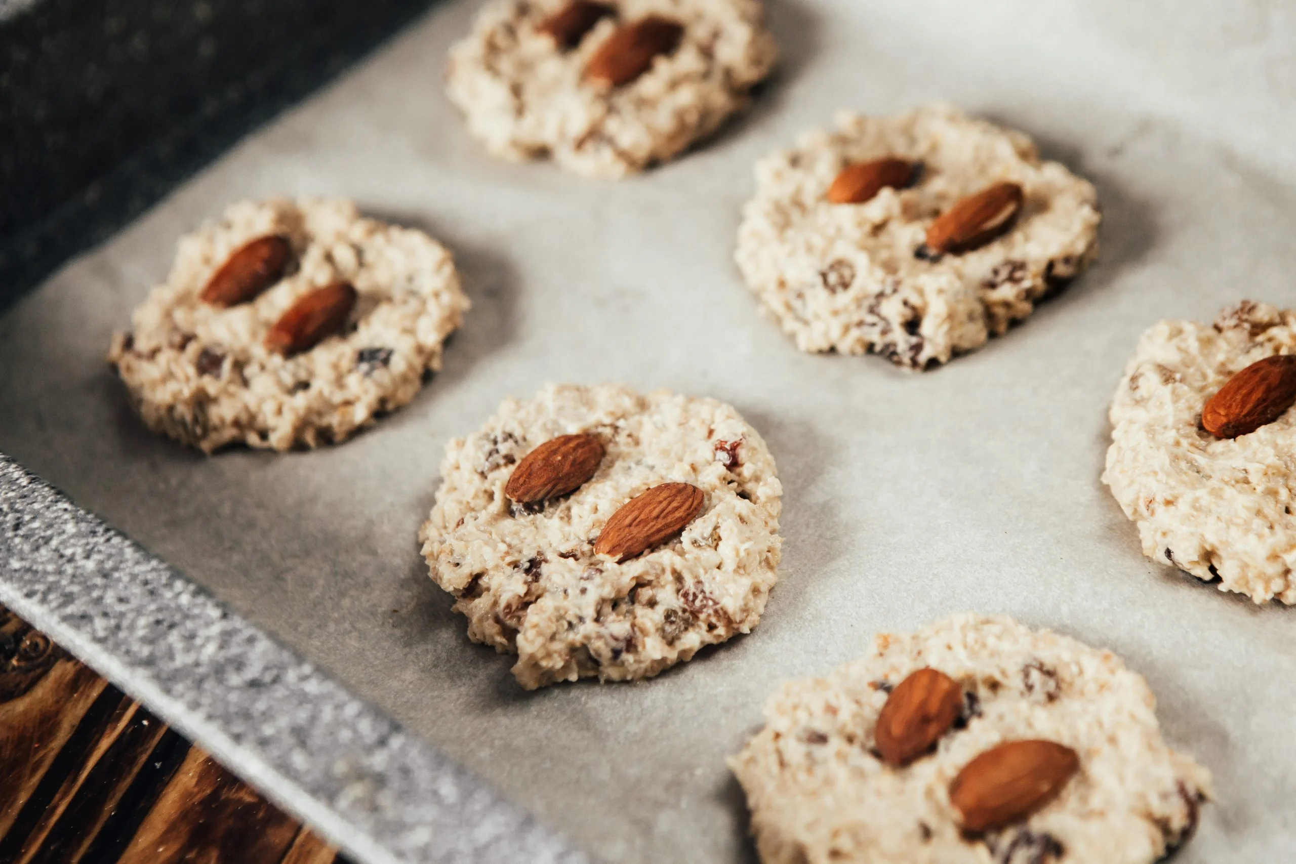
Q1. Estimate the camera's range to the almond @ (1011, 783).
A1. Close to 9.9 inches.

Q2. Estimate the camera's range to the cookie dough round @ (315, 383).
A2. Close to 13.0 inches.

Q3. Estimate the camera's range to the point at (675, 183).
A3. Close to 14.4 inches.

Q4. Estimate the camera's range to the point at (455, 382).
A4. Close to 13.3 inches.

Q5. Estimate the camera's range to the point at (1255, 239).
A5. Close to 12.9 inches.

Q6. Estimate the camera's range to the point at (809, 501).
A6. Close to 12.1 inches.

